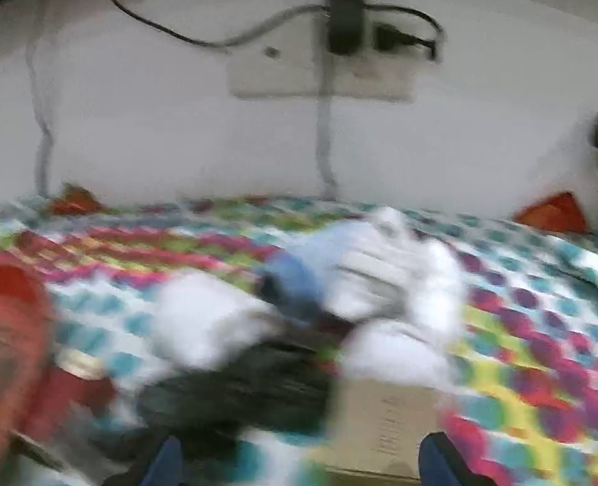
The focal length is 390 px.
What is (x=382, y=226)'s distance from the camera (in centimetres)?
22.8

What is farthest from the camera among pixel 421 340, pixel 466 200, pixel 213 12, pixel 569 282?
pixel 466 200

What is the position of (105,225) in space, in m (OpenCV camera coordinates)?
(-0.213, -0.028, 0.394)

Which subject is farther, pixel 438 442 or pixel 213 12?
pixel 213 12

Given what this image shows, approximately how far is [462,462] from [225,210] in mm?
354

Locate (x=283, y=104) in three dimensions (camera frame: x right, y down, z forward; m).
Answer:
(-0.014, -0.139, 0.367)

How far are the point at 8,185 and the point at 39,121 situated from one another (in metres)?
0.129

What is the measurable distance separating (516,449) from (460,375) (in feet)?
0.189

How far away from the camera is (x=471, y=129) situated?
0.348 meters

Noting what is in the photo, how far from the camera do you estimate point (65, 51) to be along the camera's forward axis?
0.354 m

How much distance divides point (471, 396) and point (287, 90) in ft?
1.008

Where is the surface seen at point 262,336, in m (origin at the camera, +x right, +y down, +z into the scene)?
(-0.018, 0.046, 0.185)

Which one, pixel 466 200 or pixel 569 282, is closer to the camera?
pixel 569 282

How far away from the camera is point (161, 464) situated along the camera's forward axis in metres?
0.087

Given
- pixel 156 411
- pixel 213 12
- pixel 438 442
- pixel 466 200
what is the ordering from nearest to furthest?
pixel 438 442, pixel 156 411, pixel 213 12, pixel 466 200

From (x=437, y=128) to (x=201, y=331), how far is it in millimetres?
297

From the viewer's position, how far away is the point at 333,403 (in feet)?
0.536

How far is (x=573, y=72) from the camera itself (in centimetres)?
29.1

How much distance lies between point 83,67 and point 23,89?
106mm

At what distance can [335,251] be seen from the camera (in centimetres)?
25.0

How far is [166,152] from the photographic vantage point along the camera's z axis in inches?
16.16

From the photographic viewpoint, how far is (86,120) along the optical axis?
1.306ft

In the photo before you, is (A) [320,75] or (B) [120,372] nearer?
(B) [120,372]
